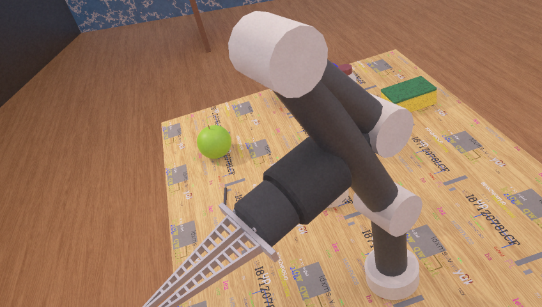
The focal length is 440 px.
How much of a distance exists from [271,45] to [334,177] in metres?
0.162

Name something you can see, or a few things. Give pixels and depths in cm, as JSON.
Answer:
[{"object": "sponge", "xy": [411, 94], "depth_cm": 92.2}]

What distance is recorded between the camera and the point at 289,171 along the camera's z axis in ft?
1.396

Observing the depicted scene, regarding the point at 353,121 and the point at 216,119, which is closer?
the point at 353,121

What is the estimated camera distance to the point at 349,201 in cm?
77.5

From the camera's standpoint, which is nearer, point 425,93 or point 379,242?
point 379,242

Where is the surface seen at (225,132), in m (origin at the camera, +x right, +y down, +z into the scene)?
(-0.095, -0.044, 0.933)

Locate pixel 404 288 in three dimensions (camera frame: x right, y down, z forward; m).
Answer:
(0.178, 0.180, 0.592)

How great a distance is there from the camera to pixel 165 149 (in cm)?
102.9

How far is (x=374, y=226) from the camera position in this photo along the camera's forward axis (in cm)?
55.4

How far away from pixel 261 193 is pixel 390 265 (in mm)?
257

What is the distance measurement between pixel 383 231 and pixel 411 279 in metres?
0.098

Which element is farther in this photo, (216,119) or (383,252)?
(216,119)

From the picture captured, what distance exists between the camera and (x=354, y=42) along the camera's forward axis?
266.6cm

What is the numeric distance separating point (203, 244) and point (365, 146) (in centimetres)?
18.7

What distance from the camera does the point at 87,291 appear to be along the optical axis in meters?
1.563

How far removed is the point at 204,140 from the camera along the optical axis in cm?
91.7

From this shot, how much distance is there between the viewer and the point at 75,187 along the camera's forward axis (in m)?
2.087
